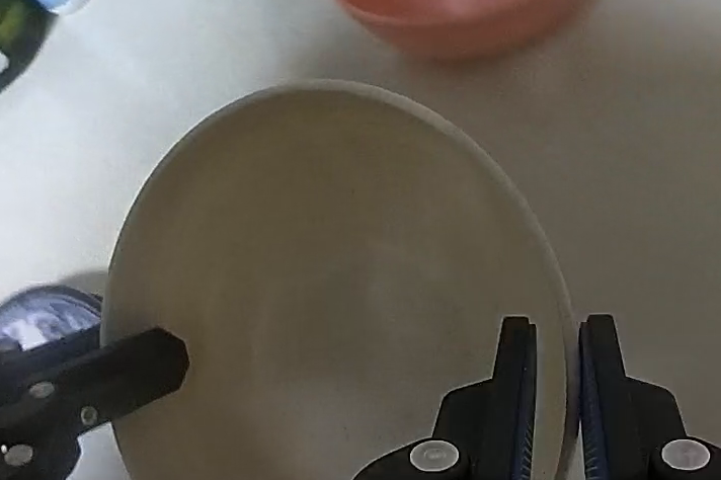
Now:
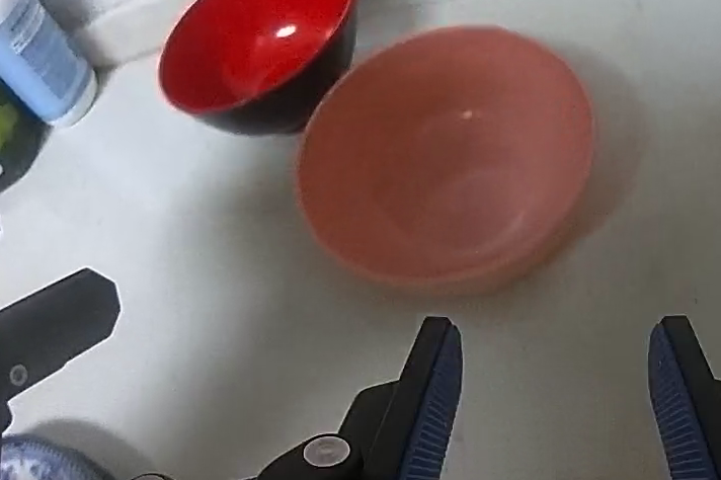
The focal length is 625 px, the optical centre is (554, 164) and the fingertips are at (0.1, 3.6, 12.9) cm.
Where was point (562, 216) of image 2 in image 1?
out of view
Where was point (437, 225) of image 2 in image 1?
[459, 0]
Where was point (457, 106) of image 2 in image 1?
out of view
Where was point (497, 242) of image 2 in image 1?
out of view
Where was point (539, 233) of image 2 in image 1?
out of view
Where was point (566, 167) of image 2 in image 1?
out of view
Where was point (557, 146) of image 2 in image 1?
out of view
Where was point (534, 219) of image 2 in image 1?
out of view
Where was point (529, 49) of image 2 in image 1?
out of view
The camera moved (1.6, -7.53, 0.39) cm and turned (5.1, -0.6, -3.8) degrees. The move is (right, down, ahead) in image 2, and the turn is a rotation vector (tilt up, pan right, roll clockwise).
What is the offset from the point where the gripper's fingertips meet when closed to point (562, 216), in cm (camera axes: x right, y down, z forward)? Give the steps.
In image 1: out of view, so can't triangulate
Depth by eye ≈ 22.2 cm
Right of the camera = (x - centre x) · depth / focal length = (562 - 554) · 22.2 / 625 = 0.3 cm
Down from the camera = (y - centre y) · depth / focal length = (216 - 164) · 22.2 / 625 = 1.8 cm
From the fingertips = (right, down, depth) - fingertips = (0.3, 1.8, 22.2) - (0.1, 3.6, 12.9) = (0.2, -1.8, 9.3) cm
Between the fingers? no
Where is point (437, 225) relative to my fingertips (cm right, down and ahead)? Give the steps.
In image 1: (459, 0)
Lens distortion: small
Without the rotation = (459, 0) rotated by (-5.1, 0.6, 3.8) degrees = (476, 53)
Parallax in y = 53 - 225 = -172 px
Pixels from centre = 53 - 164 = -111 px
Depth = (focal length · move down - pixels from centre · move ahead) / parallax = (625 · (-7.53) - (-111) · 0.39) / (-172) = (-4706.25 - (-43.29)) / (-172) = -4662.96 / (-172) = 27.1 cm
Right of the camera = (x - centre x) · depth / focal length = (437 - 554) · 27.1 / 625 = -5.1 cm
Down from the camera = (y - centre y) · depth / focal length = (225 - 164) · 27.1 / 625 = 2.6 cm
From the fingertips = (right, down, depth) - fingertips = (-5.1, 2.6, 27.1) - (0.1, 3.6, 12.9) = (-5.2, -1.0, 14.2) cm
Between the fingers? no
